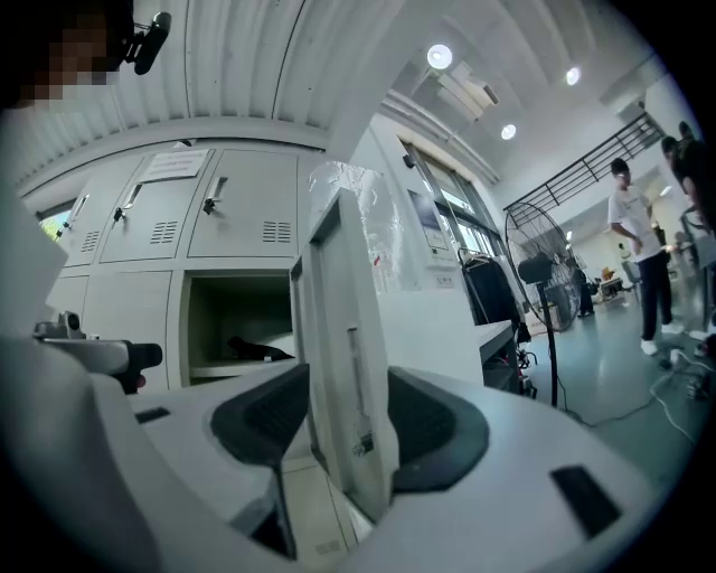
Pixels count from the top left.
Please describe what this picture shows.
A wide-angle view from a gripper shows its dark-padded jaws at an open locker door, with an indoor space containing a large fan and several people to the right.
Say which is nearer to the lens: the spot at 273,310 or the door near 348,336.
The door near 348,336
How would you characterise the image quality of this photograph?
Strong fisheye distortion with dark corners.
Taking depth into account, what's the distance between the door near 348,336 and the spot at 206,292?
47 cm
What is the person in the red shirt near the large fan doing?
The person near the large fan is wearing a white shirt, not a red one, and is standing.
From where the camera stands, is the spot at 349,321 or the spot at 206,292 closer?
The spot at 349,321
